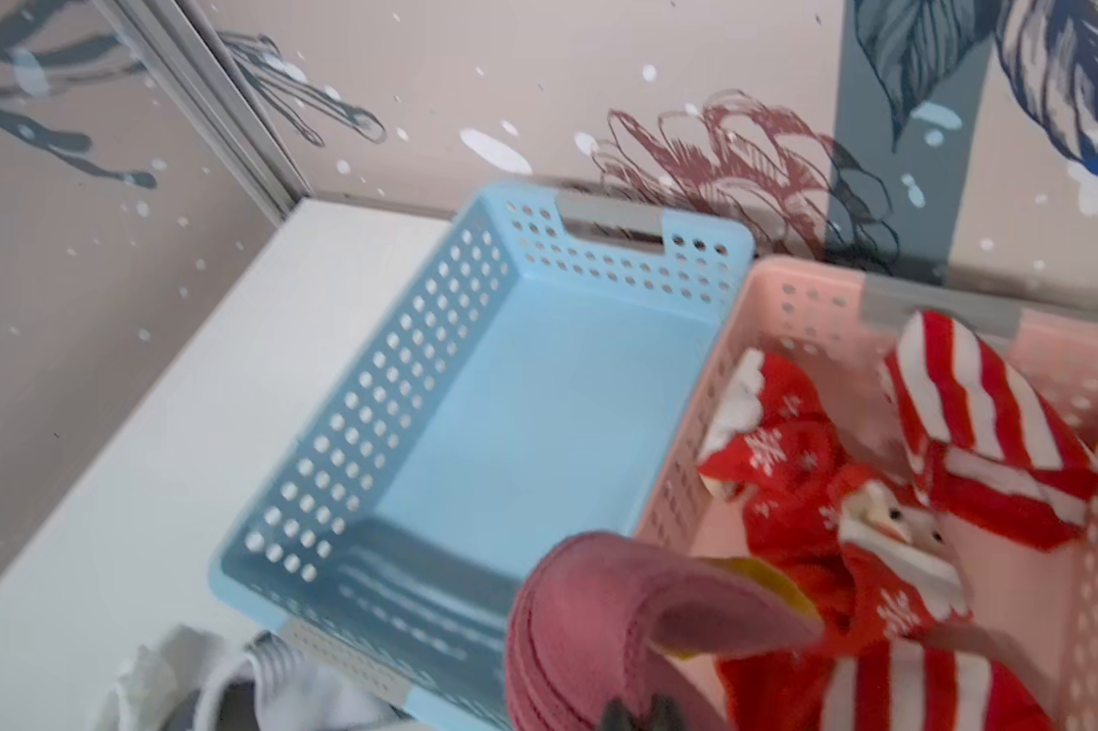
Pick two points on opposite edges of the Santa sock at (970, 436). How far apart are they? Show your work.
Actual size: about 13.1 cm
Opposite edges: (894, 350), (1064, 541)
Size in the image = sqrt((1064 - 894)^2 + (541 - 350)^2) = 256 px
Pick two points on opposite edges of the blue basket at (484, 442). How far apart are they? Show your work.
Actual size: about 29.5 cm
Opposite edges: (360, 675), (599, 198)
Size in the image = sqrt((599 - 360)^2 + (675 - 198)^2) = 534 px
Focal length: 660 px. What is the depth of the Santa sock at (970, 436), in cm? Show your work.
Depth = focal length * actual size / size in the image = 660 * 13.1 / 256 = 33.8 cm
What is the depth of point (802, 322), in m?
0.409
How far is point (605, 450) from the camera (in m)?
0.433
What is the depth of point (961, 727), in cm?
29.5
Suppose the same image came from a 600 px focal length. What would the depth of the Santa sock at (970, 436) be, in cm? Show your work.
Depth = focal length * actual size / size in the image = 600 * 13.1 / 256 = 30.7 cm
